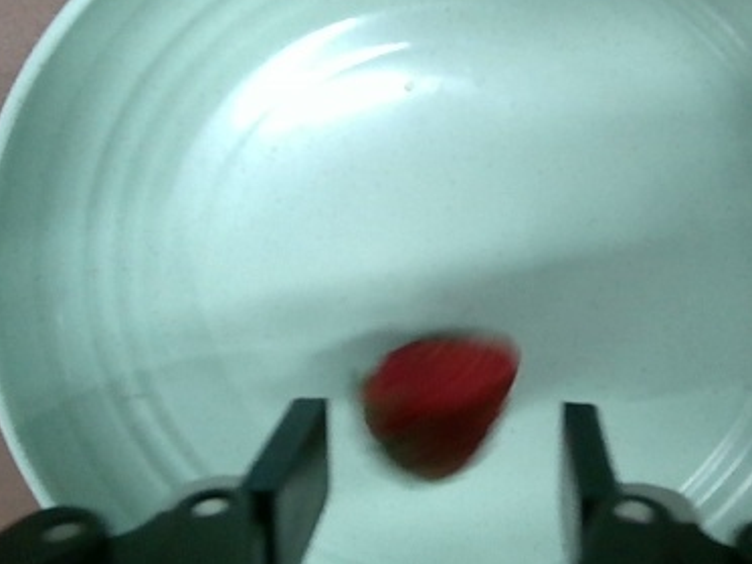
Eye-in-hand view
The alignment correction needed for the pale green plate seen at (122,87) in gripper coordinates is 0.067 m to the left and 0.081 m up.
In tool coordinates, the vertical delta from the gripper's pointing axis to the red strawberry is 0.010 m up.
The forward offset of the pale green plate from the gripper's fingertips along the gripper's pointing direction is 0.007 m.
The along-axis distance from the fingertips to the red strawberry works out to 0.013 m.
